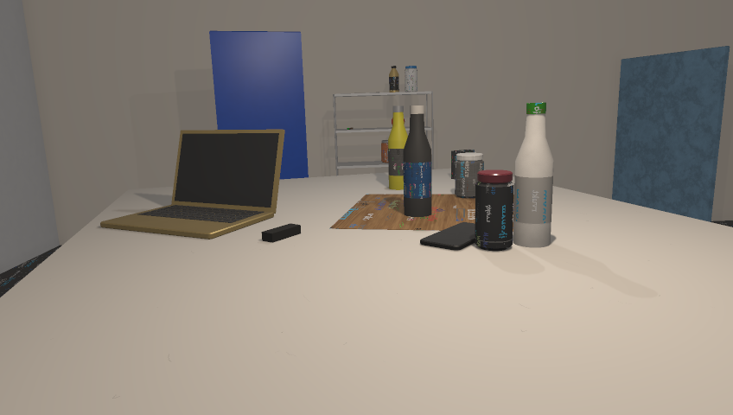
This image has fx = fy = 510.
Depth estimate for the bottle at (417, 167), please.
about 105.1 centimetres
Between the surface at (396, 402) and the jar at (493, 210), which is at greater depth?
the jar at (493, 210)
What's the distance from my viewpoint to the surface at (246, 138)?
about 116.4 centimetres
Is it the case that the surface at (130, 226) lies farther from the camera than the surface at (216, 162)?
no
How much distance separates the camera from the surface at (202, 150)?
about 121.6 centimetres
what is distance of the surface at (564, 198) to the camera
about 123.2 centimetres
